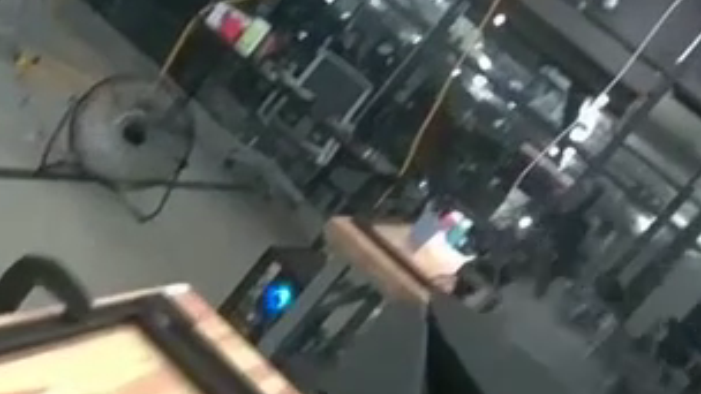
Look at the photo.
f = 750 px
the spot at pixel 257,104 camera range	488.6 cm
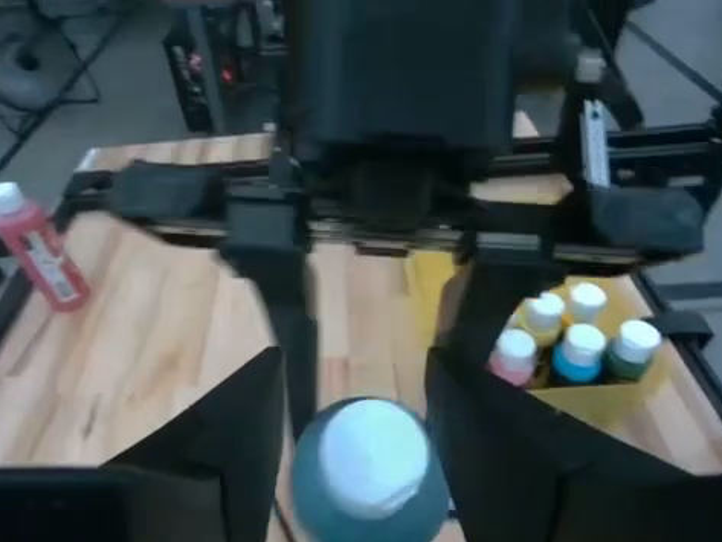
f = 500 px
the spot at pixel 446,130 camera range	10.6 cm
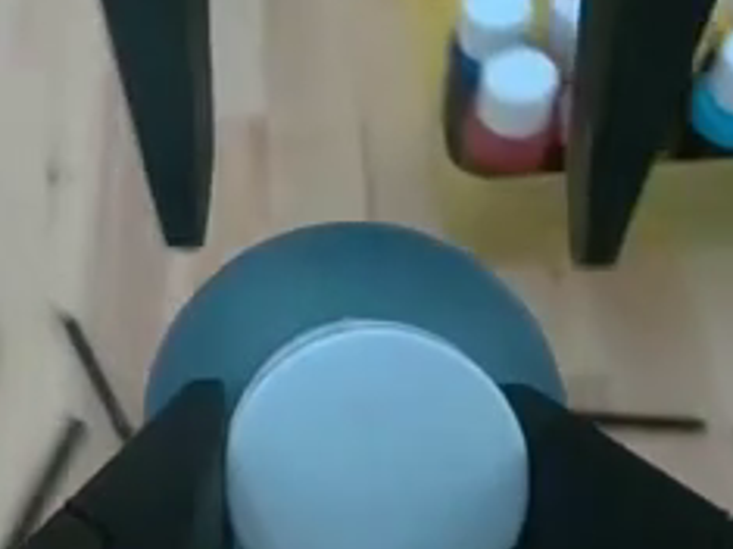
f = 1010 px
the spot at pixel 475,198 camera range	40.9 cm
